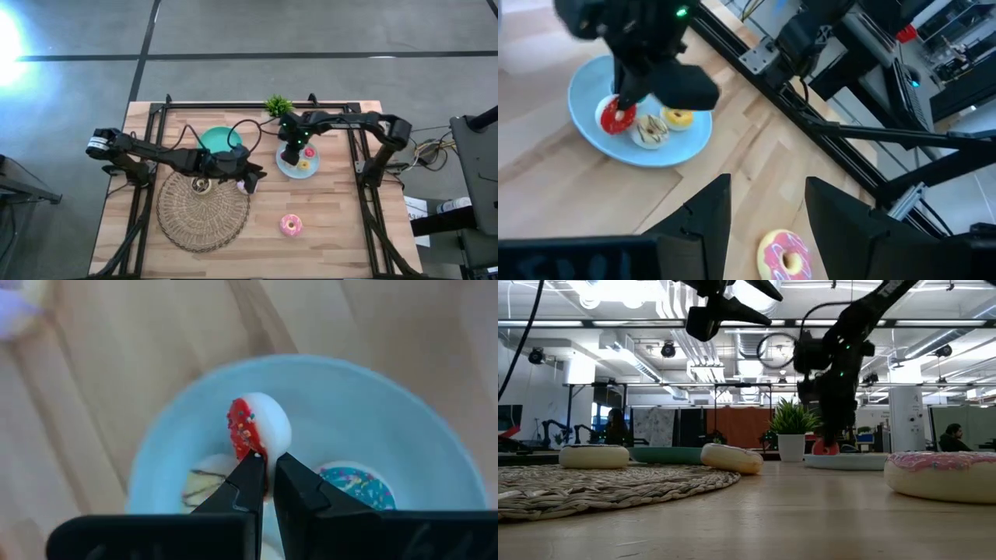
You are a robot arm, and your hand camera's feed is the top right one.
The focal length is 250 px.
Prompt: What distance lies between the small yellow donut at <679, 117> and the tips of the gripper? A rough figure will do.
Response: roughly 28 centimetres

